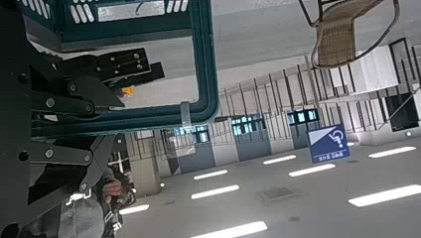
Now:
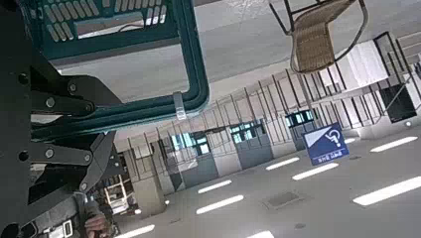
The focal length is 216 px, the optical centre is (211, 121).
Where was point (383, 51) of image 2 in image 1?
[397, 57]
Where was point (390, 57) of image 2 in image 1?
[403, 64]
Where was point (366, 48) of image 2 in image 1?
[381, 52]
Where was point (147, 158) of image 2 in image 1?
[147, 139]
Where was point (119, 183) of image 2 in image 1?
[118, 161]
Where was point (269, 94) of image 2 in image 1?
[277, 89]
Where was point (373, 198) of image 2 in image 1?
[369, 201]
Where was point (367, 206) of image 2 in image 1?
[362, 208]
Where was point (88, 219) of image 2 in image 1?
[106, 184]
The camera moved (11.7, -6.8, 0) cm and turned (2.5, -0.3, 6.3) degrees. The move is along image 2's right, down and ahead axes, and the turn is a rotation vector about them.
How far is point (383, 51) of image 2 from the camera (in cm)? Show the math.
In image 1: (397, 57)
Lens distortion: small
Corrected for the turn = (397, 57) rotated by (-2.5, 0.3, -6.3) degrees = (389, 47)
Shift in x = 389 - 383 = 6 px, too small to triangulate
Depth by eye ≈ 444.9 cm
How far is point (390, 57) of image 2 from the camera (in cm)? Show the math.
In image 1: (403, 64)
Lens distortion: small
Corrected for the turn = (403, 64) rotated by (-2.5, 0.3, -6.3) degrees = (396, 53)
Shift in x = 396 - 390 = 6 px, too small to triangulate
Depth by eye ≈ 449.1 cm
